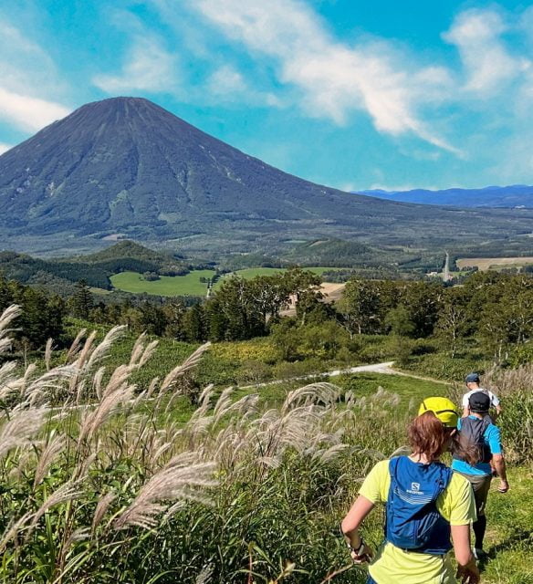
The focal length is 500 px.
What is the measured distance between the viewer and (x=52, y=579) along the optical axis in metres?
2.04

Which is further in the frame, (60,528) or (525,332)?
(525,332)

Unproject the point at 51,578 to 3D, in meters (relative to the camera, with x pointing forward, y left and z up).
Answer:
(2.03, 0.87, -1.16)

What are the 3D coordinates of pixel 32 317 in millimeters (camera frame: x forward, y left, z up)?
(33344, 15566, -1669)

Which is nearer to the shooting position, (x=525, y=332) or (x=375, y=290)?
(x=525, y=332)

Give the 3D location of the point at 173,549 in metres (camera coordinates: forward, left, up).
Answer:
(2.56, 0.47, -1.32)

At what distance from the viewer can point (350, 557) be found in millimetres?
3311

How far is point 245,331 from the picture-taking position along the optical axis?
49406 millimetres

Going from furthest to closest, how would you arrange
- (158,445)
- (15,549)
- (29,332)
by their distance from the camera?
(29,332), (158,445), (15,549)

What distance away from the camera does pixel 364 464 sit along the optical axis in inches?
222

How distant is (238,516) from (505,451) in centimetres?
545

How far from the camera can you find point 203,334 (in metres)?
51.2

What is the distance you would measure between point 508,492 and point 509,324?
35.1 metres

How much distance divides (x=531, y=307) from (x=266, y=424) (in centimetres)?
3933

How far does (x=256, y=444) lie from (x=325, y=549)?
89 centimetres

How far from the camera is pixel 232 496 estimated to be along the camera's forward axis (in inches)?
128

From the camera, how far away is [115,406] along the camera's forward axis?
2436 millimetres

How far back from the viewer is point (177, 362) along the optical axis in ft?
110

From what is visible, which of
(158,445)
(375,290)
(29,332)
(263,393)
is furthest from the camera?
(375,290)

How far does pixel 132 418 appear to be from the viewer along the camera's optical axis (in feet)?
11.8

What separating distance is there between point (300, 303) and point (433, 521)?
49088 mm

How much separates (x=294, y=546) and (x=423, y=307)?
4830cm

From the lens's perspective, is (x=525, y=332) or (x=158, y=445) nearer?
(x=158, y=445)
